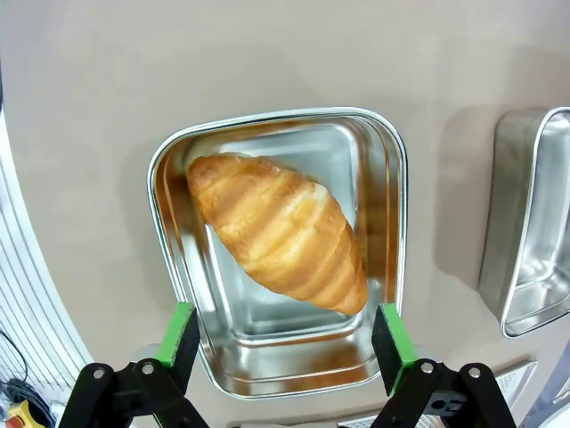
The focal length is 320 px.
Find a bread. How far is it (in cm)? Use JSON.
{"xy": [280, 233], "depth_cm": 16.9}
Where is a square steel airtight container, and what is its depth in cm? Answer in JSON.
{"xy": [392, 177], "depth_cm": 16.2}
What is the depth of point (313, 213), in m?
0.173
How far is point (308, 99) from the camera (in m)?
0.189
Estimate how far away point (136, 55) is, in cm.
17.1
